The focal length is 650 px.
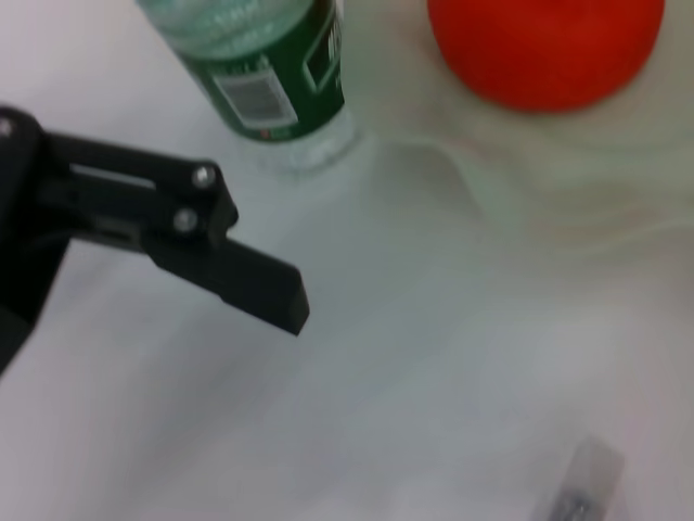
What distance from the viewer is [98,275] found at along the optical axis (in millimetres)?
283

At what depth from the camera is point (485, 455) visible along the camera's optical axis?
22.4 cm

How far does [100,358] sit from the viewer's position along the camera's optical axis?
26.8cm

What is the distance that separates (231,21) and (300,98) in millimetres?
41

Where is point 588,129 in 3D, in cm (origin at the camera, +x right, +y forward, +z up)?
(9.1, 25.7, 5.1)

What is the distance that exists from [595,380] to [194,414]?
0.480ft

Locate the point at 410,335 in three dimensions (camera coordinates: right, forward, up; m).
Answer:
(0.021, 0.244, -0.027)

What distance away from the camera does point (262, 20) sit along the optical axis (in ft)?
0.654

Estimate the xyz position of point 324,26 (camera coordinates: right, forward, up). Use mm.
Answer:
(-10, 218, 78)

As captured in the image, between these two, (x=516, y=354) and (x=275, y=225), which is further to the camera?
(x=275, y=225)

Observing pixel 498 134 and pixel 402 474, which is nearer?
pixel 402 474

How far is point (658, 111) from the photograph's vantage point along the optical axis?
255 millimetres

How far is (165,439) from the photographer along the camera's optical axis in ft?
0.817

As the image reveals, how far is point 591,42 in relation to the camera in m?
0.230

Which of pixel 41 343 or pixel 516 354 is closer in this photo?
pixel 516 354

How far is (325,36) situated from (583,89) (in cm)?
9.7

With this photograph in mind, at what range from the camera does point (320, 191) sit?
276 millimetres

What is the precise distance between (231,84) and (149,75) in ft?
0.389

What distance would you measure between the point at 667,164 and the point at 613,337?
2.75 inches

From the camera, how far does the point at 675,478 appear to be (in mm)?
211

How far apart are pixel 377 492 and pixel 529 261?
0.327ft
